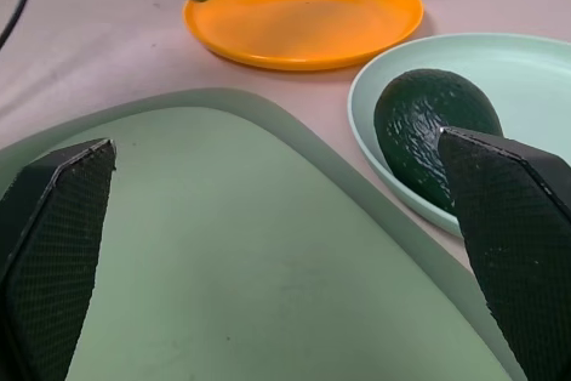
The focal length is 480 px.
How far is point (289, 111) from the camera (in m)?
0.310
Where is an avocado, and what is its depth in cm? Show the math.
Location: (427, 101)
Edge pixels: (399, 178), (465, 78)
Span in pixels = √((465 − 399)² + (178 − 78)²) = 120 px
Actual span ≈ 6.2 cm
Depth = focal length × actual span ÷ span in pixels = 480 × 6.2 ÷ 120 = 24.8 cm
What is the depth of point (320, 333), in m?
0.195
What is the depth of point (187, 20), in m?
0.401
